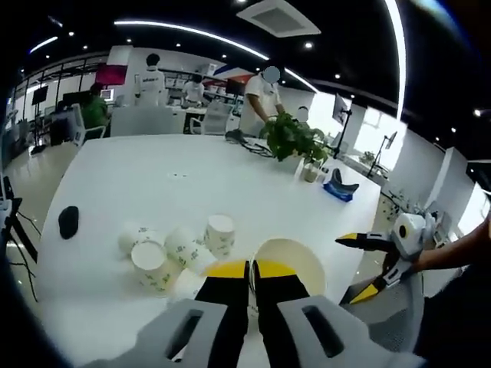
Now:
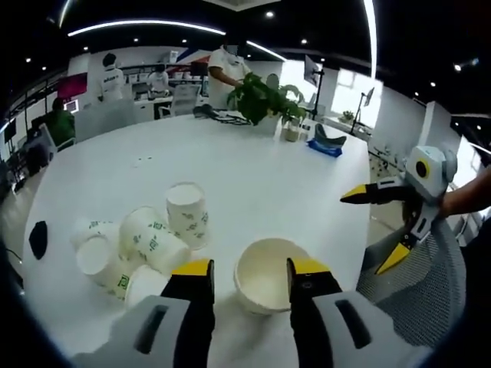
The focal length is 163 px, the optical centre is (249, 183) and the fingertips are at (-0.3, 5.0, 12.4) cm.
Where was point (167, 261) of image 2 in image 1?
[202, 268]
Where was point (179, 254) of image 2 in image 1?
[211, 265]
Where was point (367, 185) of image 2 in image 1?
[359, 234]
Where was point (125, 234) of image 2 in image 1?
[171, 243]
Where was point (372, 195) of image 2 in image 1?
[360, 242]
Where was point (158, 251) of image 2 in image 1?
[196, 260]
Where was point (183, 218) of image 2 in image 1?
[219, 240]
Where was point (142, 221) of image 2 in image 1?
[187, 236]
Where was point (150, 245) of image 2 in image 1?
[192, 255]
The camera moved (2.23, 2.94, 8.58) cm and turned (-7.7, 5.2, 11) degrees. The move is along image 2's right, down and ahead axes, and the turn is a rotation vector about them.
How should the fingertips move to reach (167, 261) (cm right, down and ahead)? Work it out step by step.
Match in image 1: (202, 268)
Lens distortion: too large to triangulate
Depth by eye ≈ 15.4 cm
Right of the camera ≈ -9.4 cm
Down from the camera ≈ 9.0 cm
Offset = (right, down, depth) − fingertips = (-9.4, 9.0, 15.4) − (-0.3, 5.0, 12.4) = (-9.1, 4.0, 3.0) cm
Between the fingers? no
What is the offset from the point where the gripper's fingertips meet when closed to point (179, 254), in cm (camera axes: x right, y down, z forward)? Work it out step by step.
Match in image 1: (211, 265)
Lens distortion: too large to triangulate
Depth by eye ≈ 17.1 cm
Right of the camera ≈ -8.4 cm
Down from the camera ≈ 8.5 cm
Offset = (right, down, depth) − fingertips = (-8.4, 8.5, 17.1) − (-0.3, 5.0, 12.4) = (-8.1, 3.5, 4.7) cm
Between the fingers? no
